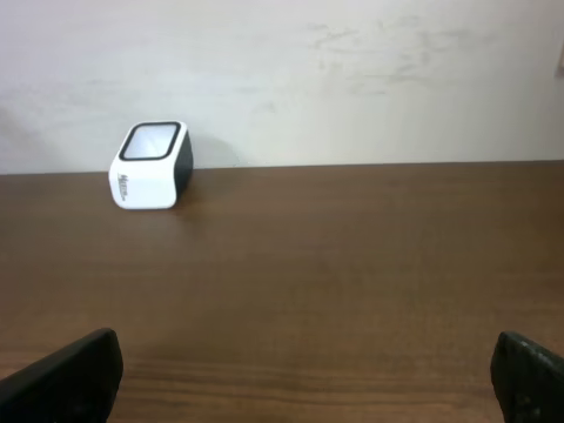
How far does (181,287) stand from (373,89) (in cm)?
39.2

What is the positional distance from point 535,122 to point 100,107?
684 mm

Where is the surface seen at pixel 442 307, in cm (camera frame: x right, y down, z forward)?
(14.3, 8.5, 33.1)

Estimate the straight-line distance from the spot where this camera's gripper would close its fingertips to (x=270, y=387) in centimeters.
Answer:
20.6

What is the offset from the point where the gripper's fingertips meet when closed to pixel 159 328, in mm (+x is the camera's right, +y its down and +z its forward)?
(-112, 68, 245)

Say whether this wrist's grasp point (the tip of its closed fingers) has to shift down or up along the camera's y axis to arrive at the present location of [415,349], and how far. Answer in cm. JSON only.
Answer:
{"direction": "down", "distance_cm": 7.5}

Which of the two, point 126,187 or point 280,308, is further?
point 126,187

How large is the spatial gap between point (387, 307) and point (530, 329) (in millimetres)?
117

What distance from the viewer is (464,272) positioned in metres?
0.370

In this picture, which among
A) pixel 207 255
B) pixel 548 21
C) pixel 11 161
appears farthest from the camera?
pixel 11 161

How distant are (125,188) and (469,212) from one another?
451 mm

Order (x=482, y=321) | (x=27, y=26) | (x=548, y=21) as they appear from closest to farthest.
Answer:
(x=482, y=321) < (x=548, y=21) < (x=27, y=26)

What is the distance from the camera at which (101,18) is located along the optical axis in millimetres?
554

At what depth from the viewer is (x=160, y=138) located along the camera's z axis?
1.810 feet

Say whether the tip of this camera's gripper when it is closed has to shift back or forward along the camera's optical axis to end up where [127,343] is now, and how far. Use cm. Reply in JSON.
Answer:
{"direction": "forward", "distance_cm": 23.3}

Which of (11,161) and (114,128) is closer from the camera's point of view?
(114,128)

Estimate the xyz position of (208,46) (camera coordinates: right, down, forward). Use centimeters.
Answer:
(-10.5, -23.9, 55.7)

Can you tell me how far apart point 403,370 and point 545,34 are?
19.96 inches

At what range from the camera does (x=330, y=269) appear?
0.391 metres

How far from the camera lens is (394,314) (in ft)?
1.081

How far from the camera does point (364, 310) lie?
1.105ft

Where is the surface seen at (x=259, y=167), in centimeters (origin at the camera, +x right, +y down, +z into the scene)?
(-3.7, -7.4, 64.6)

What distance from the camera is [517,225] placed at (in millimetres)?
434

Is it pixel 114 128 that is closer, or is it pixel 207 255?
pixel 207 255

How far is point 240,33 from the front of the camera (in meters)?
0.544

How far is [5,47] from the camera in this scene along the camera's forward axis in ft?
1.933

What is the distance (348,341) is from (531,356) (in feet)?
0.799
